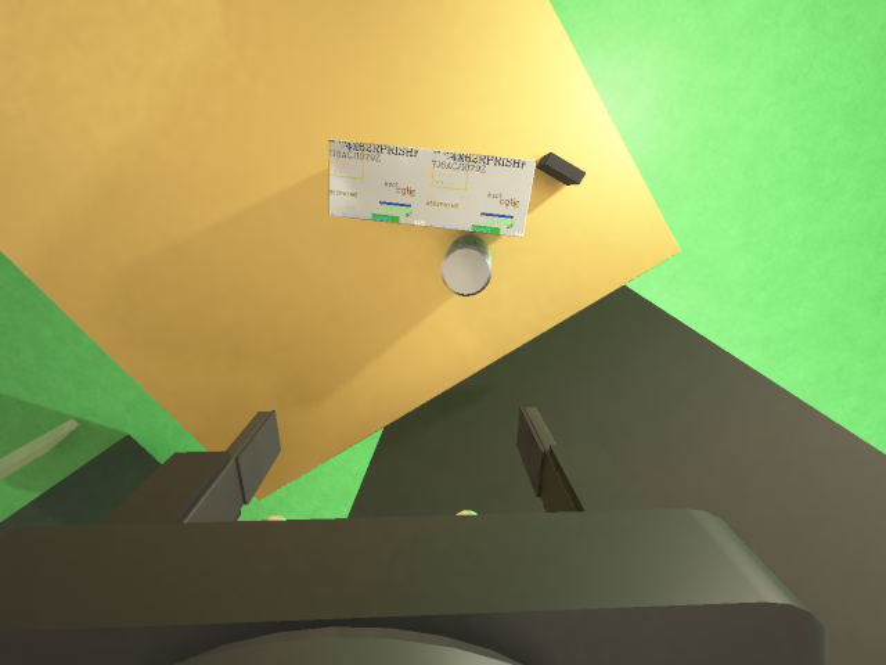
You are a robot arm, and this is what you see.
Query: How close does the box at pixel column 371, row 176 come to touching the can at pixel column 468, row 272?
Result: 0.018 m
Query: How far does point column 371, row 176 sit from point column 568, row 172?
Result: 0.239 m
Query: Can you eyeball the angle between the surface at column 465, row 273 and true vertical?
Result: 90 deg
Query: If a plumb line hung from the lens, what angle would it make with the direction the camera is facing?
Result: 21 deg
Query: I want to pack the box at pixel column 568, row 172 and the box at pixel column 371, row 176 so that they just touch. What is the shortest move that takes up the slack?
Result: 0.018 m
